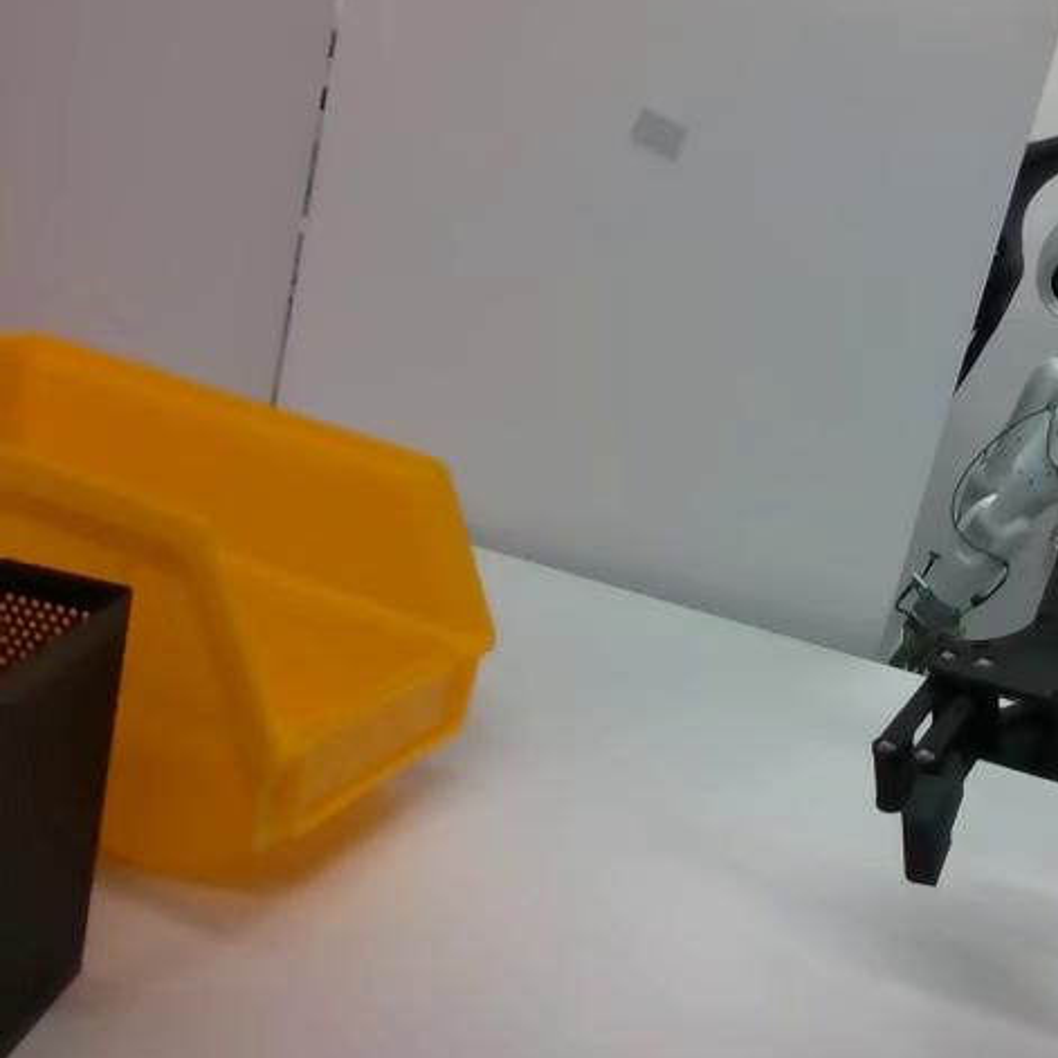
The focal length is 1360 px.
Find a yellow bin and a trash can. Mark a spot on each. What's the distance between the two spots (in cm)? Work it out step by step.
Yellow bin: pixel (311, 630), depth ≈ 51.9 cm
Trash can: pixel (81, 650), depth ≈ 31.5 cm
Difference in the image plane ≈ 1.2 cm
Depth difference = 51.9 - 31.5 = 20.4 cm
Total distance = √(difference in the image plane² + depth difference²) = √(1.2² + 20.4²) = 20.4 cm
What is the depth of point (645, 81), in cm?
79.4
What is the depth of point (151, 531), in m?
0.380
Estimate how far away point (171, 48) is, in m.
0.665
